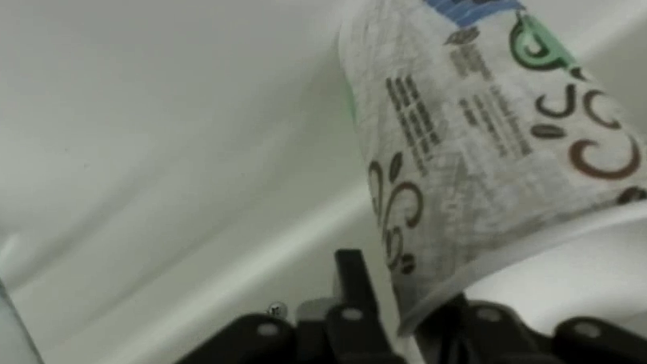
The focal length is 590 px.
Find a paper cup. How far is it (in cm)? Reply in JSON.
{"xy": [541, 216], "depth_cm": 12.4}
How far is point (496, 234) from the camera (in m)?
0.128
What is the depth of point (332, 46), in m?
0.213
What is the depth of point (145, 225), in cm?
25.4
